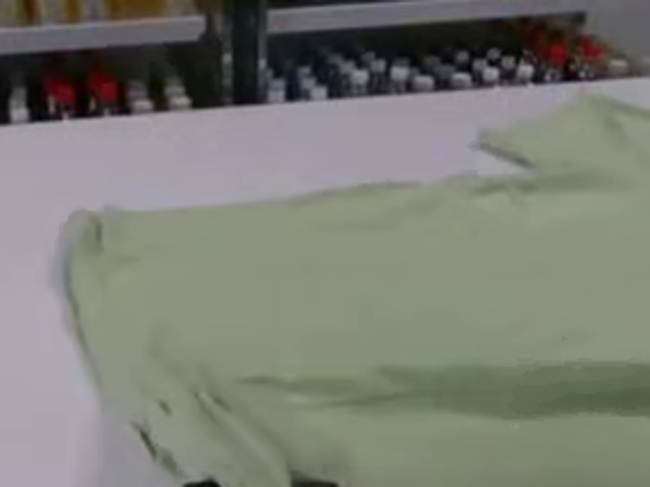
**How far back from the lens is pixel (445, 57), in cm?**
around 170.2 centimetres

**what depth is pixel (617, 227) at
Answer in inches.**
around 19.9 inches

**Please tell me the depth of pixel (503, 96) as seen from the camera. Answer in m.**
around 0.734 metres

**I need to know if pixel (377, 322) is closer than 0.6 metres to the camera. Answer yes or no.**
yes

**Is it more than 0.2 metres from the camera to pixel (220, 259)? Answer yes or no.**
yes

